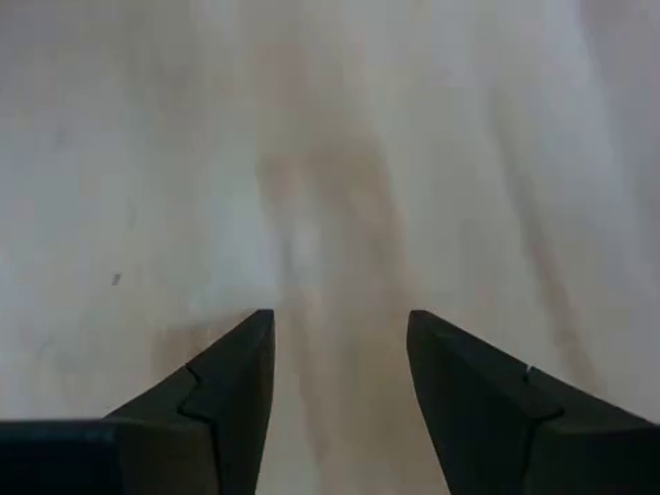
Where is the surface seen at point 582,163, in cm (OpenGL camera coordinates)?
(9.1, 3.0, -16.7)

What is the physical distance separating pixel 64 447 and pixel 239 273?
106 mm

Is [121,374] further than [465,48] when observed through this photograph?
No

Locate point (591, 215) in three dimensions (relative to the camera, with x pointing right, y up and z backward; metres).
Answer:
(0.093, 0.011, -0.164)

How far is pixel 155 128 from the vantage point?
0.142 m

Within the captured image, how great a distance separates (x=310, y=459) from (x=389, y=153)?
0.102m

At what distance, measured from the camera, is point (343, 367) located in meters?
0.140

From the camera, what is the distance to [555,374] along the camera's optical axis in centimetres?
15.2

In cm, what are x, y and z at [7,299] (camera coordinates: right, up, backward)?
(-9.6, -1.6, -12.6)

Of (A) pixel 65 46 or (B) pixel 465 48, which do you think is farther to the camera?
(B) pixel 465 48

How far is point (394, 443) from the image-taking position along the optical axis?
0.140m

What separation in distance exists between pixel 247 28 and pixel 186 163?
0.053 m

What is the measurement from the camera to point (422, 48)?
16.3 centimetres

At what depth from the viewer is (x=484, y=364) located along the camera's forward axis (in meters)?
0.077

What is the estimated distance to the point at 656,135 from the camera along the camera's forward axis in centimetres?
17.4

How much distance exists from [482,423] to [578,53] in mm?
160

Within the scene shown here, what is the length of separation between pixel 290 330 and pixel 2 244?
9.1cm

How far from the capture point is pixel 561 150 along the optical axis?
0.166 metres

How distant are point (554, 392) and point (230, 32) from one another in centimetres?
14.4

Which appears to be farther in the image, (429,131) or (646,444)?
(429,131)

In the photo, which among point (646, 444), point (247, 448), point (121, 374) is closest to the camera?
point (646, 444)

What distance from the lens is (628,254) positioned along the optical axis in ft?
0.538

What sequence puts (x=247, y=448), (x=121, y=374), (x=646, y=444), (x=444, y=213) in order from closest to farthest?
(x=646, y=444)
(x=247, y=448)
(x=121, y=374)
(x=444, y=213)
